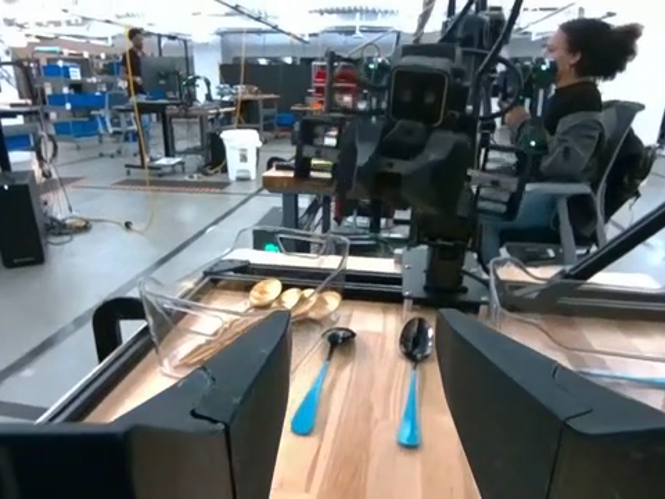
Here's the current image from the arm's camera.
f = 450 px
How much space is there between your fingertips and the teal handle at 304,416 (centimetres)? Approx. 35.9 centimetres
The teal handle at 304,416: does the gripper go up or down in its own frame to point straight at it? Down
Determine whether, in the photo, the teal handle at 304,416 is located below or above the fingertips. Below
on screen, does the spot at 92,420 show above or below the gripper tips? Below
